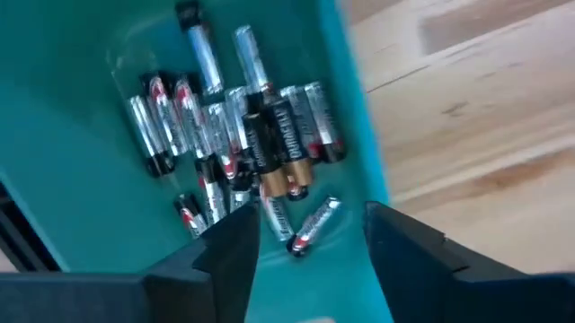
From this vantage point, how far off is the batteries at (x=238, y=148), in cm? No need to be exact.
17cm.
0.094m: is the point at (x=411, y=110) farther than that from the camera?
Yes.
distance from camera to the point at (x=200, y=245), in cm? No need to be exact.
7cm.
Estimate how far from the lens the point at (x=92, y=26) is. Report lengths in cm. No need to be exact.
16cm.
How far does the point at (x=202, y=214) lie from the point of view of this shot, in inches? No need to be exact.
8in.
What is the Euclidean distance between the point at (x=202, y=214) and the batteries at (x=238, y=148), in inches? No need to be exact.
2in.
